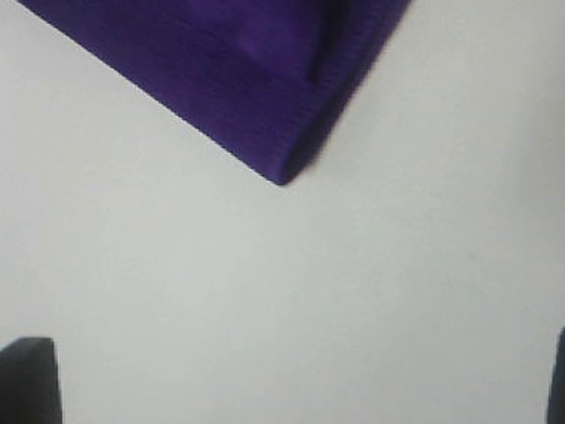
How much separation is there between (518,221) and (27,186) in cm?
22.2

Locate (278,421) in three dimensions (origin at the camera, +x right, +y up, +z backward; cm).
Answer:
(-0.2, -8.8, -31.3)

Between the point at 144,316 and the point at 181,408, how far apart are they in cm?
4.5

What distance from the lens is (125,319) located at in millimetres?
340

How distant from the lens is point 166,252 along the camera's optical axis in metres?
0.318

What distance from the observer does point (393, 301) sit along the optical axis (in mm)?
272

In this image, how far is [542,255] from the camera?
0.792 feet

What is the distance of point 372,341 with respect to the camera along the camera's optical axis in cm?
28.1

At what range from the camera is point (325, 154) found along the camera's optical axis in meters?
0.269

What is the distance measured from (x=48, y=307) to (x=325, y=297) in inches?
5.94

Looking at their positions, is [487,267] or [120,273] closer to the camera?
[487,267]

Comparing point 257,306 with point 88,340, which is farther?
point 88,340

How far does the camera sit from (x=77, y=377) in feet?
1.198

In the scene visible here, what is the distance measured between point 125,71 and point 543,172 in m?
0.165

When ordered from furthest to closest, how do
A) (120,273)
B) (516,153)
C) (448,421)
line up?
(120,273) > (448,421) > (516,153)

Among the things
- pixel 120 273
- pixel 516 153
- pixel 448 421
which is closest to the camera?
pixel 516 153

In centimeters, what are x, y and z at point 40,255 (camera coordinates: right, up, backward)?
(-11.4, -2.1, -35.6)

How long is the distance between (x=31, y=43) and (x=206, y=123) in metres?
0.096

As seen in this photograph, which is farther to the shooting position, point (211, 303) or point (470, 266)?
point (211, 303)

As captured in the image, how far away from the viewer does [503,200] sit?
0.796 feet

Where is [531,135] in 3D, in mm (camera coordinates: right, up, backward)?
(79, 24, -233)

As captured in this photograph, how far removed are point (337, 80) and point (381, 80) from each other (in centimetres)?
1.5

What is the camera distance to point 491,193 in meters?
0.244
